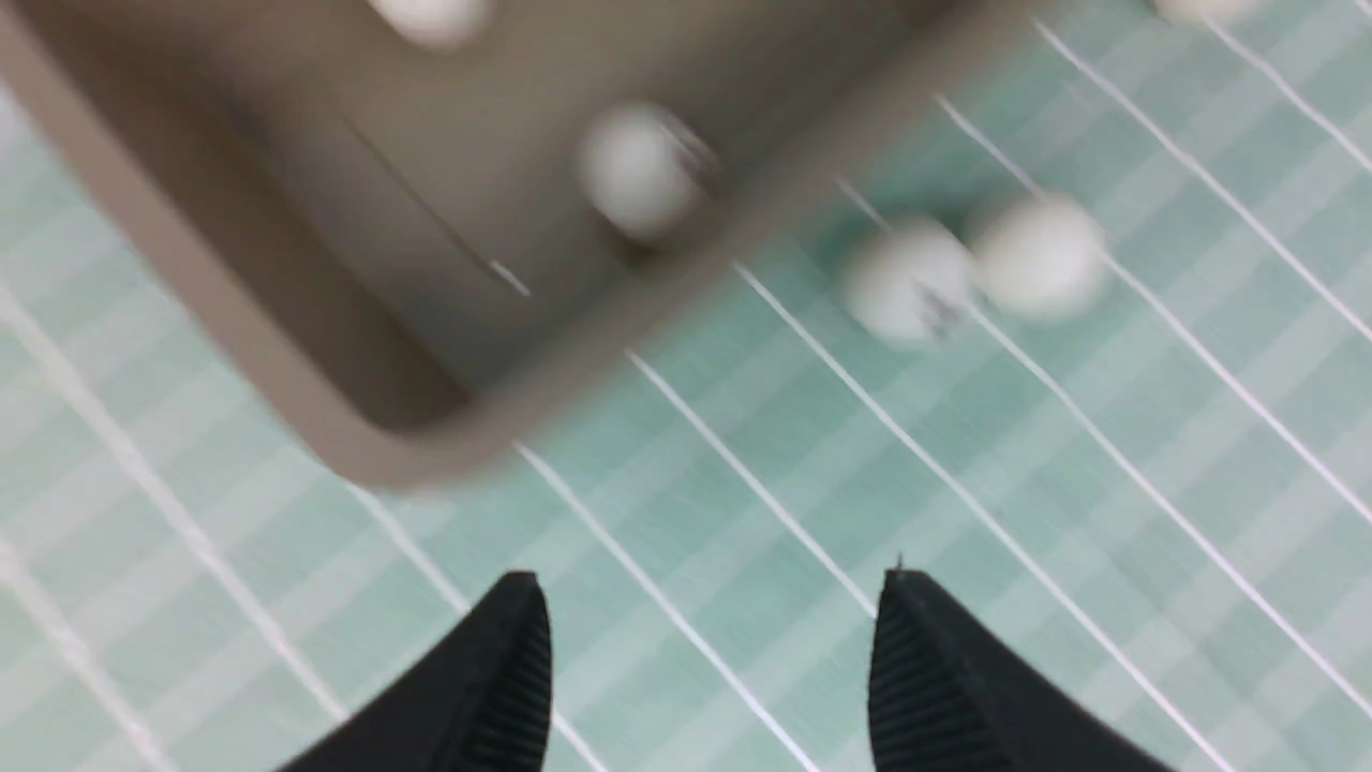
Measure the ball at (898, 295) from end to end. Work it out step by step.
Actual span ≈ 4.0 cm
Endpoints: (866, 328), (956, 238)
Span in pixels = √((956 − 866)² + (328 − 238)²) = 127 px
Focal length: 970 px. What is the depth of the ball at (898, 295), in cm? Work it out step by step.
Distance from the camera = focal length × actual span / span in pixels = 970 × 4.0 / 127 = 30.6 cm
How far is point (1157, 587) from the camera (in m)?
0.318
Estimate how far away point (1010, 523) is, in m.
0.321
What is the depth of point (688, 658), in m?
0.310
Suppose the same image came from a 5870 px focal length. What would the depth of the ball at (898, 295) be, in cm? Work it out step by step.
Distance from the camera = focal length × actual span / span in pixels = 5870 × 4.0 / 127 = 184.9 cm
